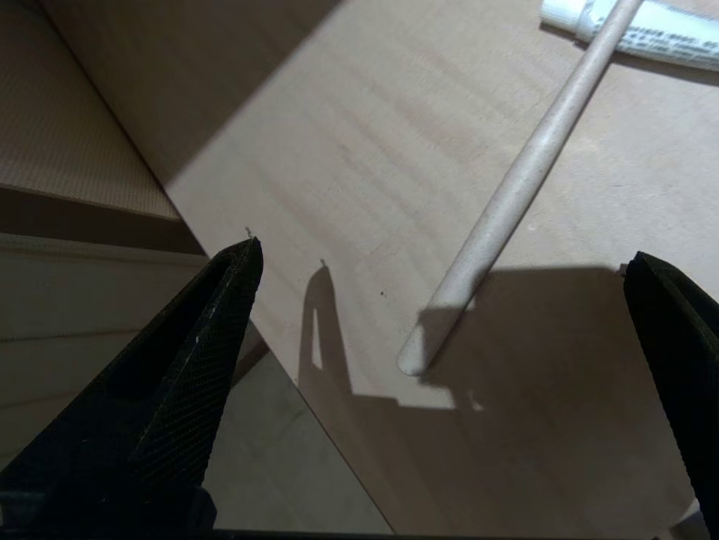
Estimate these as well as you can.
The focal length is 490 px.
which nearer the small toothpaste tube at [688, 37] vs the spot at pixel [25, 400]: The small toothpaste tube at [688, 37]
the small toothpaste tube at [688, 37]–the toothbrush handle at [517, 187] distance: 5.5 centimetres
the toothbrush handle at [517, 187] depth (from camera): 13.3 centimetres
